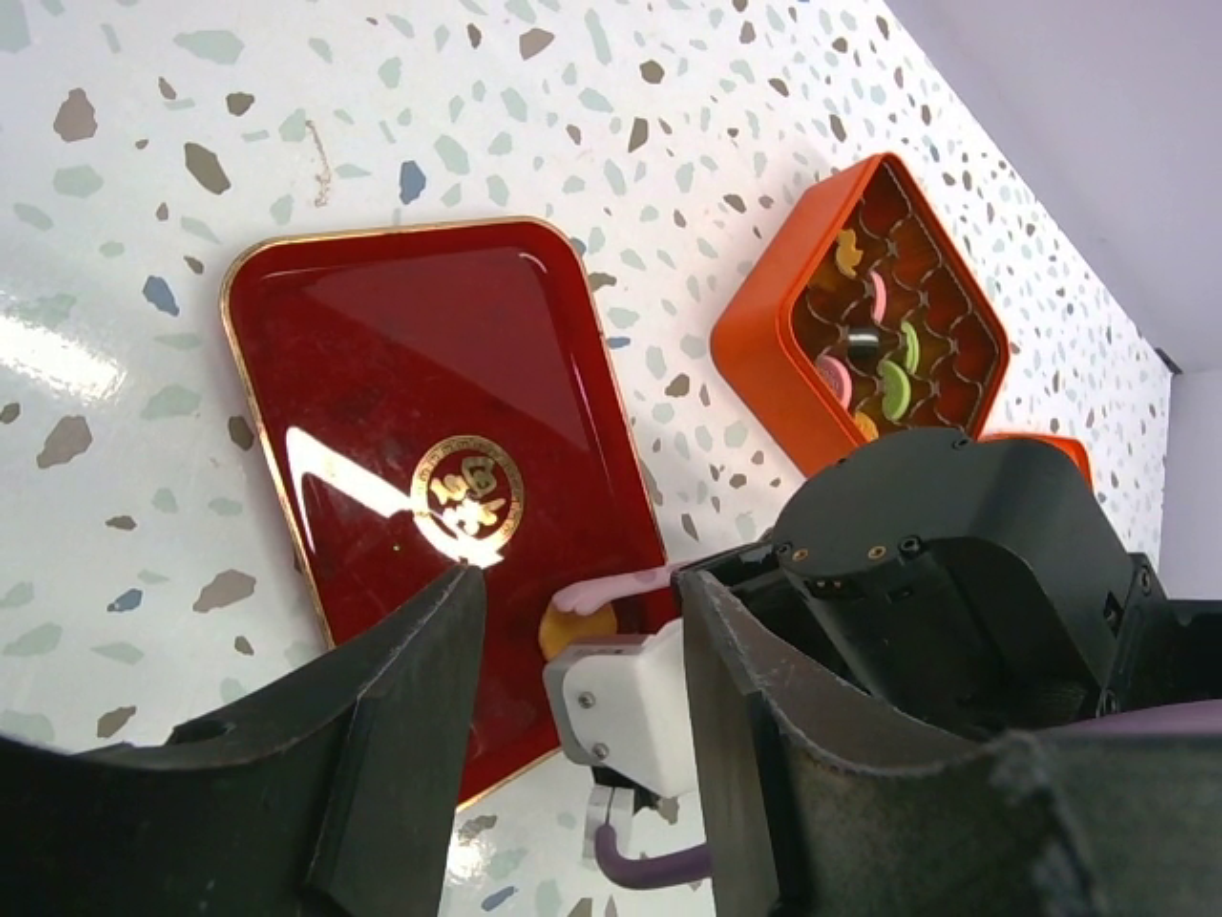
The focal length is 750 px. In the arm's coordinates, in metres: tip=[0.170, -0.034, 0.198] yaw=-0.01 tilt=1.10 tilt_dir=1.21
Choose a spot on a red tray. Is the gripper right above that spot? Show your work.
Red tray: at (426, 373)
Spot straight below the gripper: (334, 581)
Offset right in the picture ~ 0.034 m
Offset up in the picture ~ 0.092 m
Picture right, in the arm's axes = (cos(yaw), sin(yaw)) = (cos(-0.01), sin(-0.01)) = (1.000, -0.010)
Picture up, in the arm's axes = (-sin(yaw), cos(yaw)) = (0.010, 1.000)
Move = offset right * picture right + offset up * picture up = 0.034 * (1.000, -0.010) + 0.092 * (0.010, 1.000) = (0.035, 0.092) m
Goal = tip + move = (0.170, -0.034) + (0.035, 0.092) = (0.205, 0.058) m
Length of the move = sqrt(0.035**2 + 0.092**2) = 0.098 m
Lined up (within 0.02 m)? 0.098 >= 0.02, so no
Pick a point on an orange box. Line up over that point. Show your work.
Orange box: at (808, 295)
Spot straight below the gripper: (334, 581)
Offset right in the picture ~ 0.250 m
Offset up in the picture ~ 0.169 m
Picture right, in the arm's axes = (cos(yaw), sin(yaw)) = (cos(-0.01), sin(-0.01)) = (1.000, -0.010)
Picture up, in the arm's axes = (-sin(yaw), cos(yaw)) = (0.010, 1.000)
Move = offset right * picture right + offset up * picture up = 0.250 * (1.000, -0.010) + 0.169 * (0.010, 1.000) = (0.252, 0.167) m
Goal = tip + move = (0.170, -0.034) + (0.252, 0.167) = (0.422, 0.133) m
Length of the move = sqrt(0.252**2 + 0.167**2) = 0.302 m
Lined up to begin with (within 0.02 m)? 0.302 >= 0.02, so no
